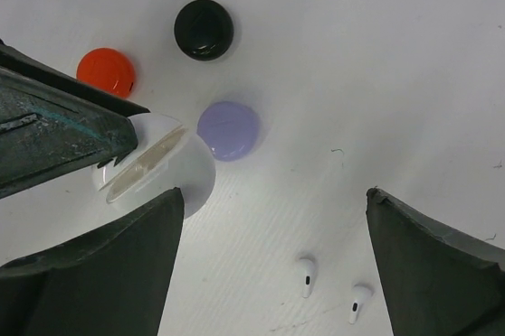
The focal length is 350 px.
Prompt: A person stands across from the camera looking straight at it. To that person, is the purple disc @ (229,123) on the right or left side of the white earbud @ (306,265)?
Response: right

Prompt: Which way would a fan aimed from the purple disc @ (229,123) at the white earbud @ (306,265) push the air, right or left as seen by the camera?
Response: right

